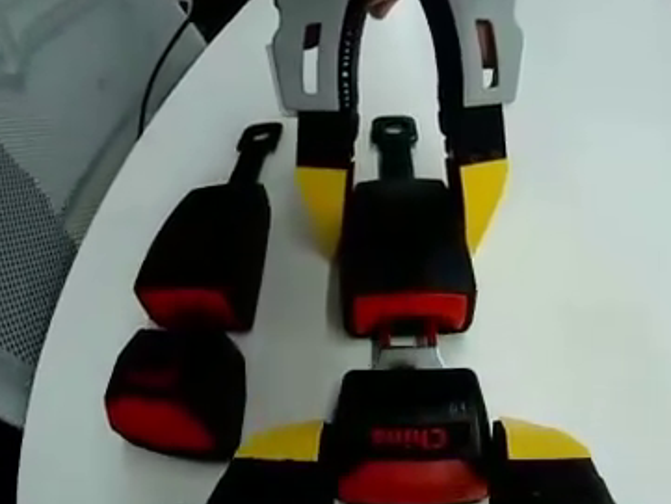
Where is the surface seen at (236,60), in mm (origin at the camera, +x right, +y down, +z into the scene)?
(-114, -209, 390)

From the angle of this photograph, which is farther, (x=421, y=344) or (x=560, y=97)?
(x=560, y=97)

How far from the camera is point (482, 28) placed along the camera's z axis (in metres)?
0.123

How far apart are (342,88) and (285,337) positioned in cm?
10.6

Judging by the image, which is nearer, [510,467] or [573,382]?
[510,467]

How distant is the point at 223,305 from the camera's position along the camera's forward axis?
0.152 metres

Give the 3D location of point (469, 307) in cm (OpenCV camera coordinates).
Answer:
(5.0, 2.1, 14.1)

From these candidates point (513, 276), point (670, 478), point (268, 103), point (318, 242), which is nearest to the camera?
point (670, 478)

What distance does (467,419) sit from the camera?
0.366 feet

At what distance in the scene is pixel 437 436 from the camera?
0.108 meters

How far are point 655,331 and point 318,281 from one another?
0.562 ft

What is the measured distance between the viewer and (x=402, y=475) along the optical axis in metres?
0.103

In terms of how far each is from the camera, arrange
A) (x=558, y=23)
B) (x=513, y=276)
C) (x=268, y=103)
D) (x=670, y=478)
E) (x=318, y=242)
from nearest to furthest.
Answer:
(x=670, y=478)
(x=513, y=276)
(x=318, y=242)
(x=268, y=103)
(x=558, y=23)

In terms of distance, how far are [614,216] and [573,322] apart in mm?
90

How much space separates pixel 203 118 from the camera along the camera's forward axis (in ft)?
1.026

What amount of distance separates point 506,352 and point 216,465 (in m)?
0.130

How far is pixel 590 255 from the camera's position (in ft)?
0.589

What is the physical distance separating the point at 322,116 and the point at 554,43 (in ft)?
1.222

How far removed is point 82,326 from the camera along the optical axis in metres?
0.186

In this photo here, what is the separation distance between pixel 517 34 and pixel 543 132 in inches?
6.18

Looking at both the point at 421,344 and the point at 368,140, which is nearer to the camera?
the point at 421,344

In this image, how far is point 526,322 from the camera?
160 millimetres

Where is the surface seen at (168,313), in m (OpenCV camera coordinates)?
(-0.072, 0.025, 0.157)
